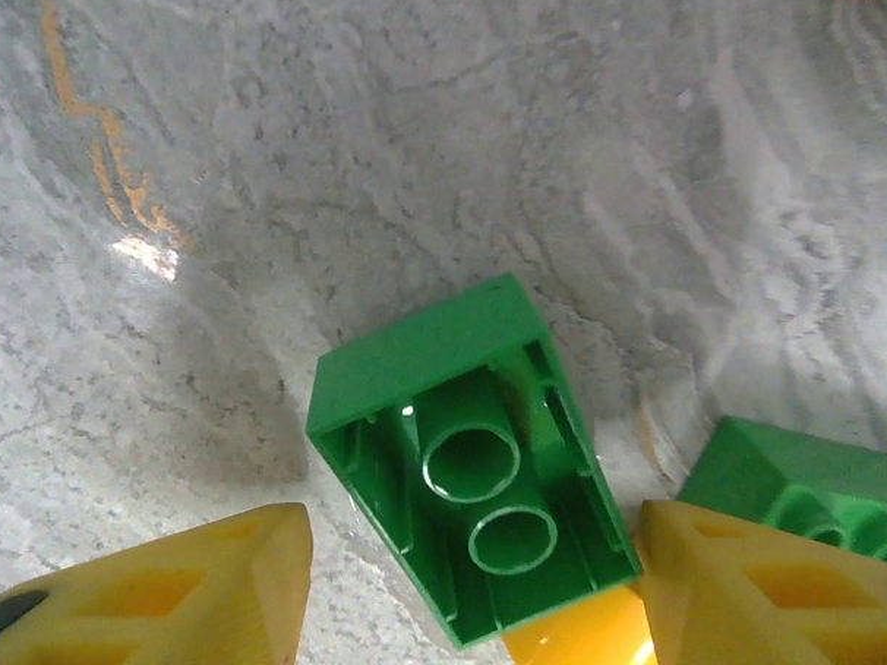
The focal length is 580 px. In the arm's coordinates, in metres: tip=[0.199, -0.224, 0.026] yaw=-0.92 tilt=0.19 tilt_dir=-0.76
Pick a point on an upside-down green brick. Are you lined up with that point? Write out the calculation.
Upside-down green brick: pixel (469, 460)
Where the gripper would land: (469, 530)
Gap right in the picture ≈ -0.001 m
Gap up in the picture ≈ 0.017 m
Picture right, in the arm's axes = (cos(yaw), sin(yaw)) = (cos(-0.92), sin(-0.92)) = (0.606, -0.796)
Picture up, in the arm's axes = (-sin(yaw), cos(yaw)) = (0.796, 0.606)
Move = gap right × picture right + gap up × picture up = -0.001 × (0.606, -0.796) + 0.017 × (0.796, 0.606) = (0.013, 0.011) m
Goal = tip + move = (0.199, -0.224) + (0.013, 0.011) = (0.212, -0.213) m
Distance to move = √(0.013² + 0.011²) = 0.017 m
Lined up (within 0.02 m)? 0.017 < 0.02, so yes
